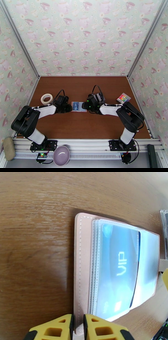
[INFO] the blue VIP credit card near (120,264) distance to camera: 3.7 in.
[INFO] the spot at (152,306) depth: 7.1 in.
[INFO] 3D distance between the spot at (33,234) and the blue VIP credit card near (120,264): 2.8 in.
[INFO] distance from camera to the spot at (166,240): 7.1 in.
[INFO] the spot at (34,268) camera range: 2.8 in.
[INFO] line length the spot at (152,306) to the spot at (34,268): 8.6 in.
[INFO] the spot at (33,234) range from camera: 2.7 in.
